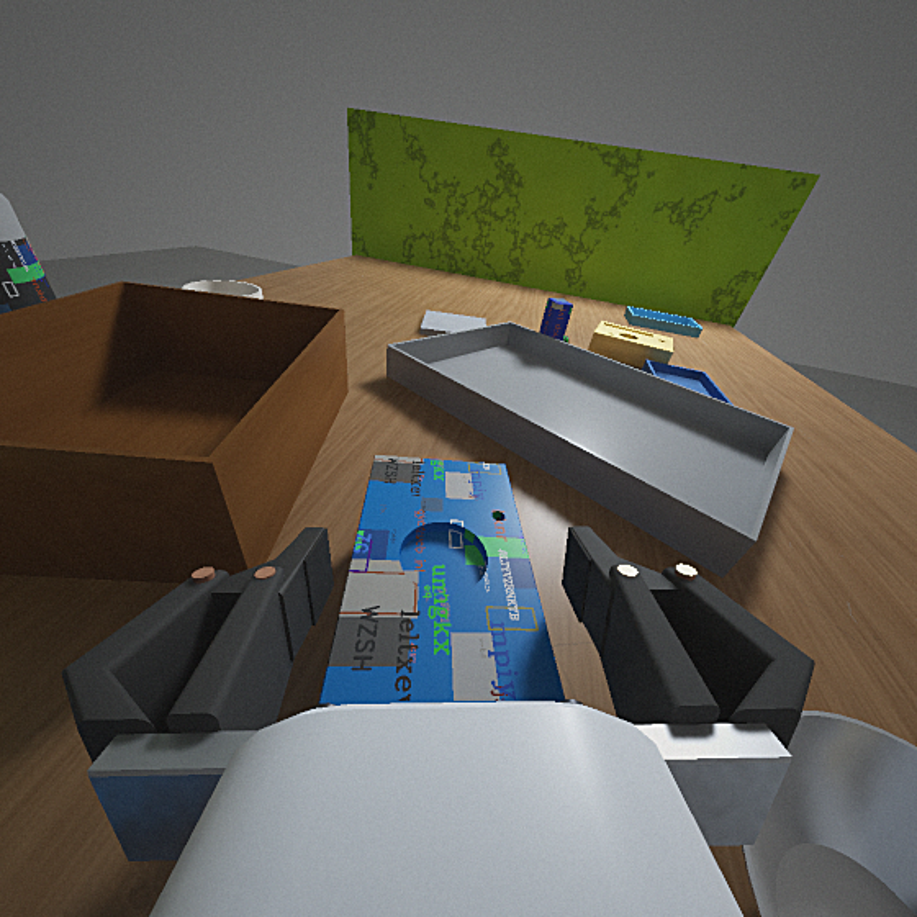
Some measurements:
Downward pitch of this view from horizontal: 36°
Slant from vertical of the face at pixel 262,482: 0°
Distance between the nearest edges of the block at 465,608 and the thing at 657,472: 83 mm
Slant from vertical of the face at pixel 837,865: 90°
